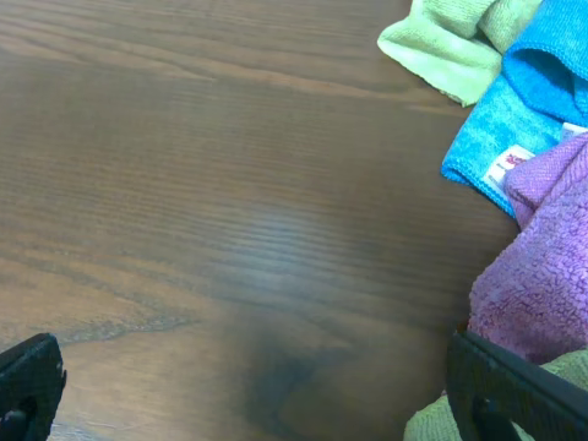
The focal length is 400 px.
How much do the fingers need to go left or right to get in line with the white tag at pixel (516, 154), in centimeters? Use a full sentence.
The side offset from the fingertips to the white tag at pixel (516, 154) works out to 16.6 centimeters to the right.
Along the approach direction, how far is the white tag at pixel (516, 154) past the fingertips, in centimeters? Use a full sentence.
To be level with the white tag at pixel (516, 154), the gripper must still advance 16.9 centimeters.
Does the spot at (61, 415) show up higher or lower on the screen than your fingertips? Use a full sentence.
The spot at (61, 415) is lower in the photo.
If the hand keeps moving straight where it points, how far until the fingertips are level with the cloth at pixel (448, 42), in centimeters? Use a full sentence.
Counting only the direction the gripper points, the cloth at pixel (448, 42) is ahead of the jaw tips by 25.2 centimeters.
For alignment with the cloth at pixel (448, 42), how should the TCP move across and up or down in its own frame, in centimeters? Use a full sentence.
The sideways and vertical offset from the gripper's axis to the cloth at pixel (448, 42) is 14.8 centimeters to the right and 6.9 centimeters up.
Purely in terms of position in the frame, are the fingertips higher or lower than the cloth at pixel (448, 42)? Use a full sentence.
The fingertips are lower in the frame.
